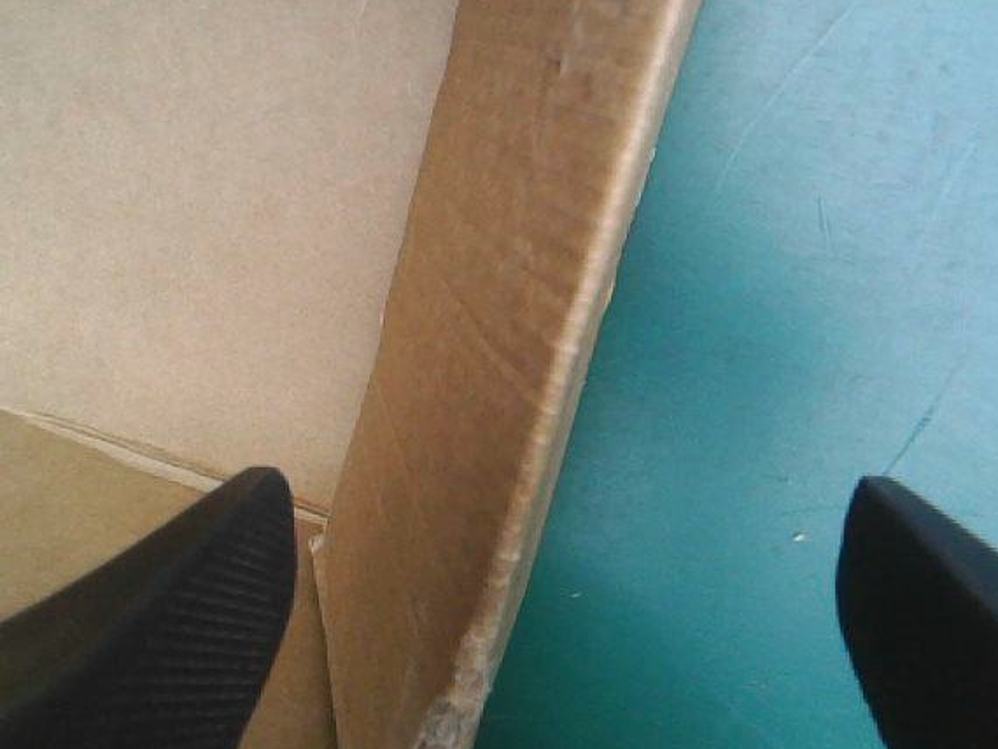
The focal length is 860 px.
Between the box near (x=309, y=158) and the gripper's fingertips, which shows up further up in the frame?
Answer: the box near (x=309, y=158)
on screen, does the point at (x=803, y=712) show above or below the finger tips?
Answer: below
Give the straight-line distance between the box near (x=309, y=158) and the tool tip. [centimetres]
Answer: 13.6
